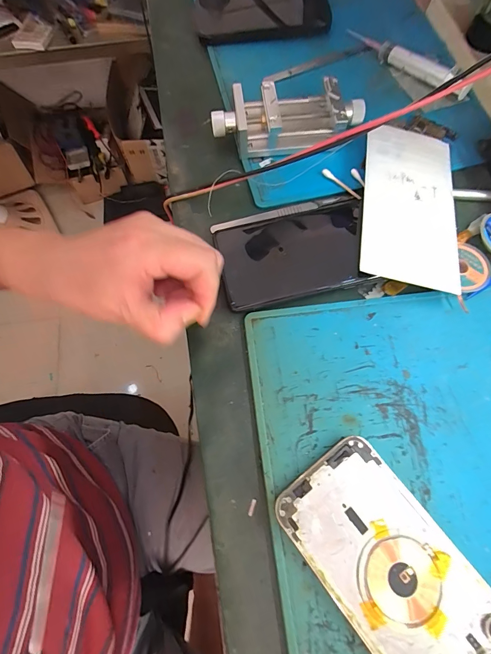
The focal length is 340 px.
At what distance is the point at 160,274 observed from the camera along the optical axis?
20.8 centimetres

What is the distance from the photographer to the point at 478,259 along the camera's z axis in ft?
0.91

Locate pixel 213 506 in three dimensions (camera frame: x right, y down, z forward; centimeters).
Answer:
(-2.1, 11.9, 22.5)

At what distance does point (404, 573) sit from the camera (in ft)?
0.68

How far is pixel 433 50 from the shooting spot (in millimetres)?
365

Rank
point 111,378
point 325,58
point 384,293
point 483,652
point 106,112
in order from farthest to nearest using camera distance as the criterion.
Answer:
point 106,112, point 111,378, point 325,58, point 384,293, point 483,652

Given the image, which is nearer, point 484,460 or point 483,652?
point 483,652

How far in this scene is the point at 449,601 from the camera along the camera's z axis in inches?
7.90

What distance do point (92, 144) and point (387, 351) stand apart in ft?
4.13

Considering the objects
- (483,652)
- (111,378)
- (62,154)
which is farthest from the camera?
(62,154)

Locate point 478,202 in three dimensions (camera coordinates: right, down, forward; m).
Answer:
(0.209, -0.112, 0.305)

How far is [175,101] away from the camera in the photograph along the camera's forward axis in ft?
1.11

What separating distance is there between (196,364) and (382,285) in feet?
0.54

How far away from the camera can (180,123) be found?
333mm

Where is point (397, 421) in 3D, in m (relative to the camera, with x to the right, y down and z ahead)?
(0.109, 0.068, 0.243)

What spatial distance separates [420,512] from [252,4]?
696 mm

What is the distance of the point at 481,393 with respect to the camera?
0.815 feet

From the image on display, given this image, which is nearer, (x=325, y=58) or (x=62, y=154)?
(x=325, y=58)

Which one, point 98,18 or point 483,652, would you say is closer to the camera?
point 483,652

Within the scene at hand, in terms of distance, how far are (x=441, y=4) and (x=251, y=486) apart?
519mm

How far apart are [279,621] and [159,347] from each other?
2.897ft

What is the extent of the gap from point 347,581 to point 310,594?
25mm

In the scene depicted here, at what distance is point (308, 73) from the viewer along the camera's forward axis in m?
0.35
